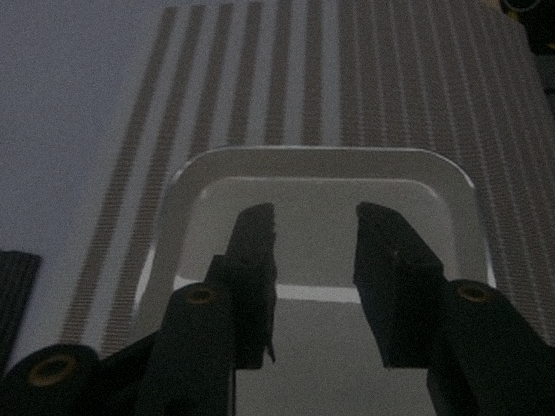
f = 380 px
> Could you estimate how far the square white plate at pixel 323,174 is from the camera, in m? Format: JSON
{"value_m": 0.208}
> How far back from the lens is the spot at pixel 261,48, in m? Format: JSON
{"value_m": 0.263}
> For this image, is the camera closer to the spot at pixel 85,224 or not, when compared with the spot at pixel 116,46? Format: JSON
{"value": true}
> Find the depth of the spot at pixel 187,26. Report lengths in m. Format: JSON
{"value_m": 0.283}
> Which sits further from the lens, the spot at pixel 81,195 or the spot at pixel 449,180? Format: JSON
{"value": "spot at pixel 81,195"}
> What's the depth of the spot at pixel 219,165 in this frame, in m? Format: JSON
{"value_m": 0.208}
